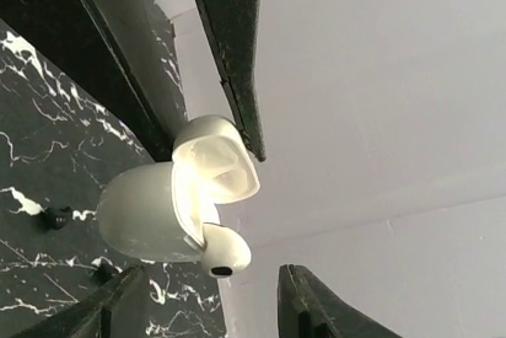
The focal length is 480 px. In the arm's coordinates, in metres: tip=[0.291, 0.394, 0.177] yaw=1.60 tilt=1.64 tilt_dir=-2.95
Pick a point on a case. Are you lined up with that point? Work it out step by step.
Case: at (146, 219)
Spot straight below the gripper: (212, 271)
Error right in the image: about -0.027 m
Error up in the image: about -0.002 m
Image right, in the arm's axes = (cos(yaw), sin(yaw)) = (cos(1.60), sin(1.60)) = (-0.029, 1.000)
Image up, in the arm's axes = (-sin(yaw), cos(yaw)) = (-1.000, -0.029)
Move = error right * image right + error up * image up = -0.027 * (-0.029, 1.000) + (-0.002) * (-1.000, -0.029) = (0.003, -0.027) m
Goal = tip + move = (0.291, 0.394) + (0.003, -0.027) = (0.294, 0.367) m
Distance to move = sqrt(0.003^2 + (-0.027)^2) = 0.027 m
Lined up (within 0.02 m)? 0.027 >= 0.02, so no
